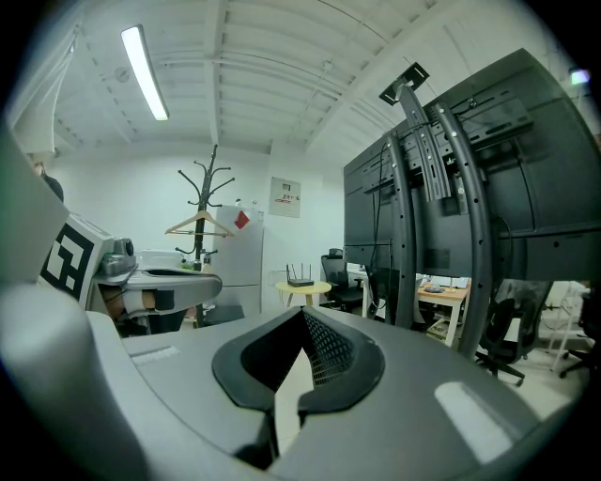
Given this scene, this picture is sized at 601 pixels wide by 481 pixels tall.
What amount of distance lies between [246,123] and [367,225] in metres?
2.24

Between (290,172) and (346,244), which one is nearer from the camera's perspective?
(346,244)

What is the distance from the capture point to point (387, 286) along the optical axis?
41.04 inches

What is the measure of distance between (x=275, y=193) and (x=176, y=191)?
1478 mm

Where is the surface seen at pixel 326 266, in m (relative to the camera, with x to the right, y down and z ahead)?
(0.375, 0.456, 2.170)

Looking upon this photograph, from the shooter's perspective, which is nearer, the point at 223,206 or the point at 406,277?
the point at 406,277

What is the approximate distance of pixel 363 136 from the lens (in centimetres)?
187.5

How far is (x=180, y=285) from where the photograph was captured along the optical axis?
0.10 metres

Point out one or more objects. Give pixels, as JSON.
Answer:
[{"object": "stand", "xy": [477, 208]}]

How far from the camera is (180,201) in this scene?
5.237ft

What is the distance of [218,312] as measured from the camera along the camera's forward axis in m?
1.04

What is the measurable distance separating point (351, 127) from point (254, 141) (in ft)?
5.24

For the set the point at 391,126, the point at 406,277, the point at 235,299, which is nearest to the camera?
the point at 406,277

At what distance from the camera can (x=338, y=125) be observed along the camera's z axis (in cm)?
171.7

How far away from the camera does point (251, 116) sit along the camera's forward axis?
1569 millimetres

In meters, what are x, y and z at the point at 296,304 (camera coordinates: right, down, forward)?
(-0.090, 0.988, 1.942)

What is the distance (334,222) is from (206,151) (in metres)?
2.49

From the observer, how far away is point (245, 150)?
2.02m
